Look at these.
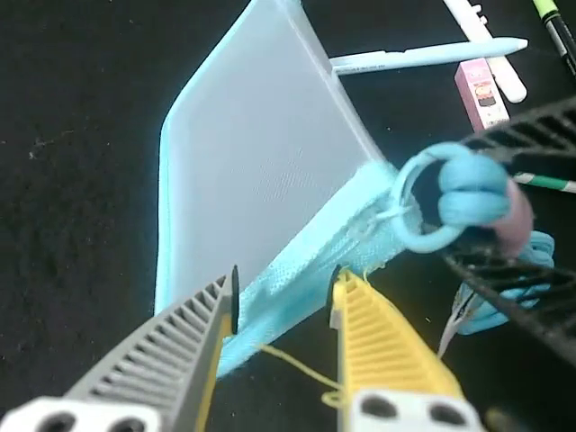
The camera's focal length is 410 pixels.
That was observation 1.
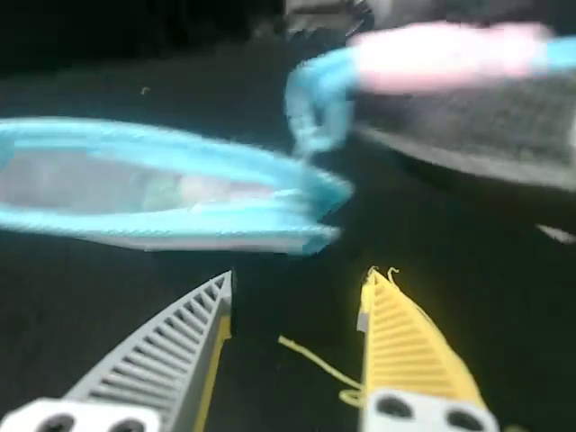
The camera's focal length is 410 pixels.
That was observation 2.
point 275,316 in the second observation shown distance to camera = 0.301 m
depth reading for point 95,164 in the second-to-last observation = 0.319 m
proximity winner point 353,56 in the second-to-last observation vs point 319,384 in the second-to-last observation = point 319,384 in the second-to-last observation
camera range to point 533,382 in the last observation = 0.271 m
